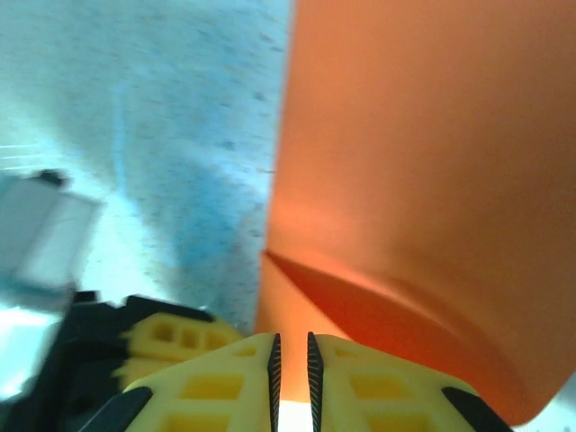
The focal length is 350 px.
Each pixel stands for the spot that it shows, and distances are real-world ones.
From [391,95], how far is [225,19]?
0.252 ft

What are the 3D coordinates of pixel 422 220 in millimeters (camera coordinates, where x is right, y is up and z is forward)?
(37, 0, 98)

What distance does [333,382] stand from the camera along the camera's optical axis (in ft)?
0.209

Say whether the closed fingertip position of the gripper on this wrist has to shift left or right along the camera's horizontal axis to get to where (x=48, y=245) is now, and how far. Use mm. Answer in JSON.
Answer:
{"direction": "left", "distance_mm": 57}

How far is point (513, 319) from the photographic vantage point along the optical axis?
0.086 m

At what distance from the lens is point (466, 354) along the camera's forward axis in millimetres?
95

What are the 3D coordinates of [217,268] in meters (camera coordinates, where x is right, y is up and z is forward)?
(-0.035, -0.024, 0.172)

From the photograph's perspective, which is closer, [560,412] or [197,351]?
[560,412]

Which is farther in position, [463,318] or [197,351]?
[197,351]

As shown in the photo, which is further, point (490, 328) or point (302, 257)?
point (302, 257)

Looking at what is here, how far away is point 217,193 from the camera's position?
159 millimetres

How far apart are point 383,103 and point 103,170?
21.4cm

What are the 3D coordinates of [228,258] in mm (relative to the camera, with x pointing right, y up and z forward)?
(-29, -18, 165)

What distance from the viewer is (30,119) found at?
0.344 metres

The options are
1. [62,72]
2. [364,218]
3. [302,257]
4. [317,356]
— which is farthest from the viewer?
[62,72]

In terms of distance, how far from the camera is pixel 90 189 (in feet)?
0.880

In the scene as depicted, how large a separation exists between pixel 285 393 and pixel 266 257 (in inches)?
2.40

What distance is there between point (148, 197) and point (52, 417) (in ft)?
0.400

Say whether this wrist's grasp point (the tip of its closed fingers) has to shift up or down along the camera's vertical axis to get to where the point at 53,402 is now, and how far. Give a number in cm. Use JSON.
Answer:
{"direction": "down", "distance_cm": 2.4}

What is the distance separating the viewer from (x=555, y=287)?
0.262 ft

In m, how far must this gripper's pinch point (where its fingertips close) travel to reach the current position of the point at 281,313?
0.052

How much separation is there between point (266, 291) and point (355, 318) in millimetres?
44

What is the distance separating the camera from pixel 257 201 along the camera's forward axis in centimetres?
14.3

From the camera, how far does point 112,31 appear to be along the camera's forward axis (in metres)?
0.194

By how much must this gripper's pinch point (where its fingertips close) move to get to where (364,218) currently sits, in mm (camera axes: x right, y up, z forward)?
(22, 35, 17)

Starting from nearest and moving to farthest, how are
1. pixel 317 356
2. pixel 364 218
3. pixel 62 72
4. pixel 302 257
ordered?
pixel 317 356 → pixel 364 218 → pixel 302 257 → pixel 62 72

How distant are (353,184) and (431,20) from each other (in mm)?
48
